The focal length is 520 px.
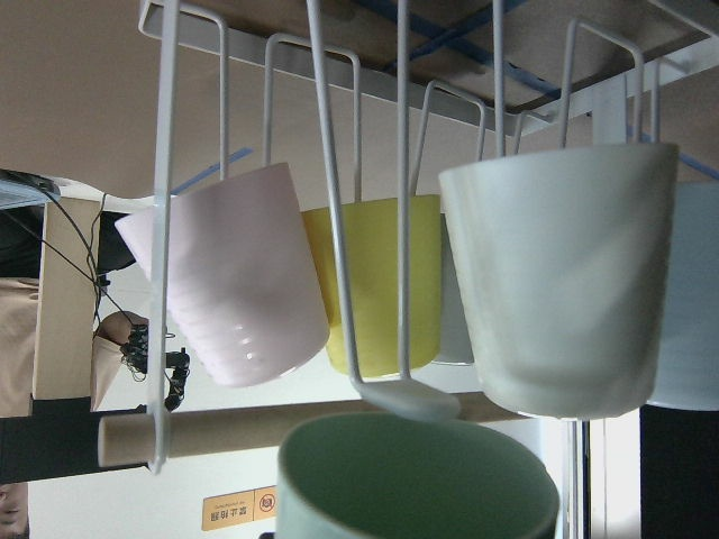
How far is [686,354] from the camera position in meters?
0.189

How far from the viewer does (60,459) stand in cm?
100.6

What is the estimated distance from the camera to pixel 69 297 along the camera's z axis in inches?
41.54

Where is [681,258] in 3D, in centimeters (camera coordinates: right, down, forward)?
(11.5, -0.5, 18.7)

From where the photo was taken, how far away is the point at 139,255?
8.09 inches

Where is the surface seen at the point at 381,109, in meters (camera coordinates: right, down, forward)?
(0.013, -0.103, 0.330)

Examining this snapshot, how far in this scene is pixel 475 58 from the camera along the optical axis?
10.50 inches

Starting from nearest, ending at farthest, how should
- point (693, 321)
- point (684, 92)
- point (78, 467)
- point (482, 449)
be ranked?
point (482, 449)
point (693, 321)
point (684, 92)
point (78, 467)

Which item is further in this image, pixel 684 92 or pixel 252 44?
pixel 684 92

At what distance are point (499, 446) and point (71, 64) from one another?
0.925 feet

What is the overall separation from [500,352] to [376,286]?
8.0 centimetres

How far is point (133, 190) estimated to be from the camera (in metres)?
0.529

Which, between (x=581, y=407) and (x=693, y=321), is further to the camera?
(x=693, y=321)

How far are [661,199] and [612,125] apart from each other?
0.148 m

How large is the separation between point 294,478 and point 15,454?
3.544 feet

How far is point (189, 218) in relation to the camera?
0.191 m

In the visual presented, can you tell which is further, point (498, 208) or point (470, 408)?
point (470, 408)

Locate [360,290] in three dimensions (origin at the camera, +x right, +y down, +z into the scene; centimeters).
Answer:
(0.0, 0.8, 23.5)

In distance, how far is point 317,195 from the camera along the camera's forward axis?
0.559m

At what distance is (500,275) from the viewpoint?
16.1 cm

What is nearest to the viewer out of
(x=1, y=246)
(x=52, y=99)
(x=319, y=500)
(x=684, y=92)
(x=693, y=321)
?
(x=319, y=500)

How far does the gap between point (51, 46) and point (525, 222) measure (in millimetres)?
249

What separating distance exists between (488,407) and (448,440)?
65 mm
